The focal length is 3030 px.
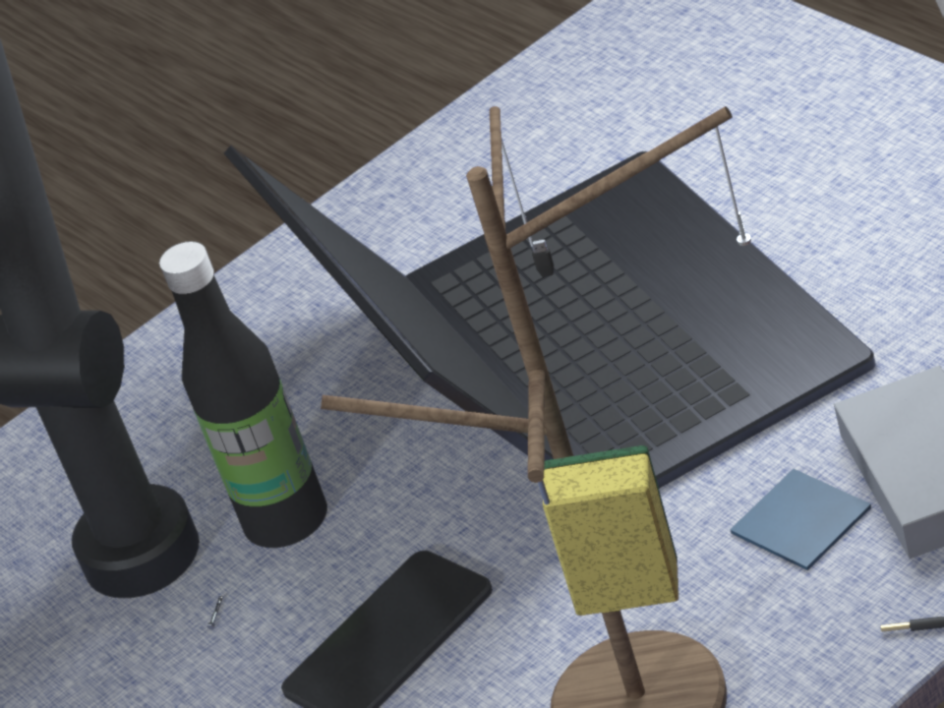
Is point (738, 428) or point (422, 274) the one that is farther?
point (422, 274)

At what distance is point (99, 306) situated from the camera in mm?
3616

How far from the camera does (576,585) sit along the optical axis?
1.646 m

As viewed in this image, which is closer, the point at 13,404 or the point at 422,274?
the point at 13,404

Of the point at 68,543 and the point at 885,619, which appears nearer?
the point at 885,619

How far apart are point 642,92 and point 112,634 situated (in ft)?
2.024

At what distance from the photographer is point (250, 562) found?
2.023 meters

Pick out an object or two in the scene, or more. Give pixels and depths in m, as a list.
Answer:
- laptop (606,321): 2.102 m
- tile (800,519): 1.922 m

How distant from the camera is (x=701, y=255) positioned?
6.991 feet

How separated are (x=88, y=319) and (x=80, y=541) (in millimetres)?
190

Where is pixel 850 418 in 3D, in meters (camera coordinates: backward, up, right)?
(-1.941, -0.041, 0.242)

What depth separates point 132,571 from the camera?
200.3 cm

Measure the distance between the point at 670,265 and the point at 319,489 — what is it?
0.304 metres

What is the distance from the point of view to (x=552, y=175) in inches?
89.09

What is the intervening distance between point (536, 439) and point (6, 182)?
0.427m

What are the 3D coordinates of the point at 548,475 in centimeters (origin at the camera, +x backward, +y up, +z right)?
(-162.3, -6.5, 4.1)

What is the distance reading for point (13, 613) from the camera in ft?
6.701

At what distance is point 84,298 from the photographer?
11.928 feet
